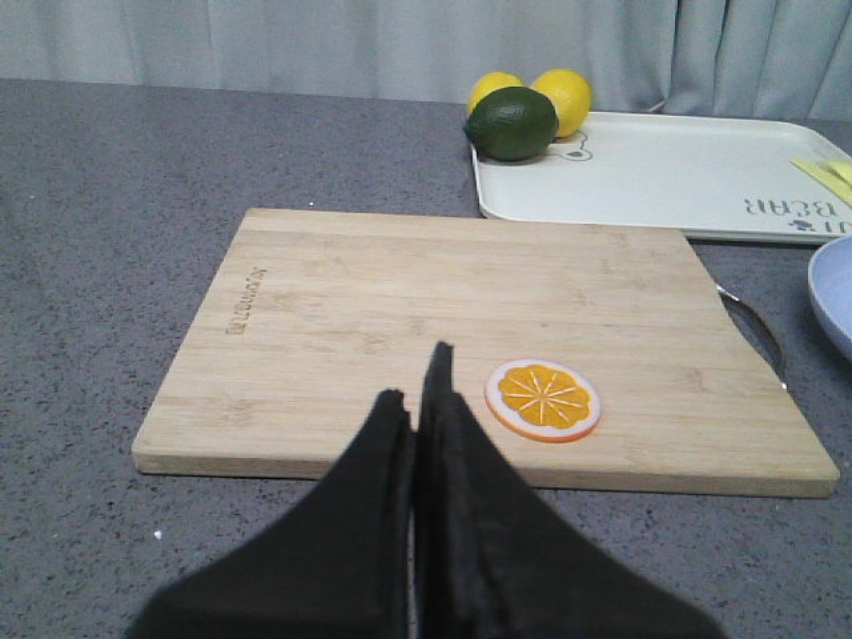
Could the gripper sweep through the whole right half of the photo and hit the tray @ 714,179?
Answer:
yes
Moving the tray @ 714,179 the greatest distance sideways to touch a side border, which border, left or right, would it touch?
Answer:
left
